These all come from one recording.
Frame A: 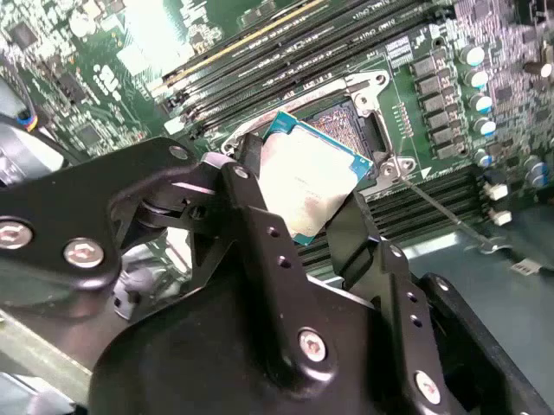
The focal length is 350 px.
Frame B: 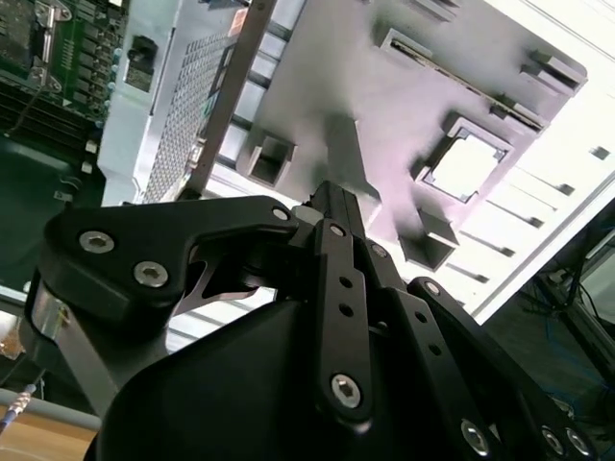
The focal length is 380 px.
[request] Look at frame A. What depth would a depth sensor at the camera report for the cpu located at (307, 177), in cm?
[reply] About 14.3 cm.
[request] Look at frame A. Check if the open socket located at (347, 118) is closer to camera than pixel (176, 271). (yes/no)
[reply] Yes.
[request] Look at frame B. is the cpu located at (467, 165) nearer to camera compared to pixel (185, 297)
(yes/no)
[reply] No.
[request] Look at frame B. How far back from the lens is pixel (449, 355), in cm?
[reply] About 8.4 cm.
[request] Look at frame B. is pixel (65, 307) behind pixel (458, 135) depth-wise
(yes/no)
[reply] No.
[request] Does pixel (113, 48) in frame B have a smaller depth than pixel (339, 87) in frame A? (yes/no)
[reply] No.
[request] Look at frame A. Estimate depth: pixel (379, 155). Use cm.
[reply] About 20.6 cm.
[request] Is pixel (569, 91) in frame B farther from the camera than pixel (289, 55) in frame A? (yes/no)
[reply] Yes.
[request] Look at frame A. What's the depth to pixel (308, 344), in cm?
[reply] About 6.1 cm.
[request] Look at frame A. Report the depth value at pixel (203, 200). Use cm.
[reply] About 10.2 cm.
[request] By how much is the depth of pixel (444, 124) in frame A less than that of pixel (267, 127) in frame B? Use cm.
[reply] 12.9 cm.
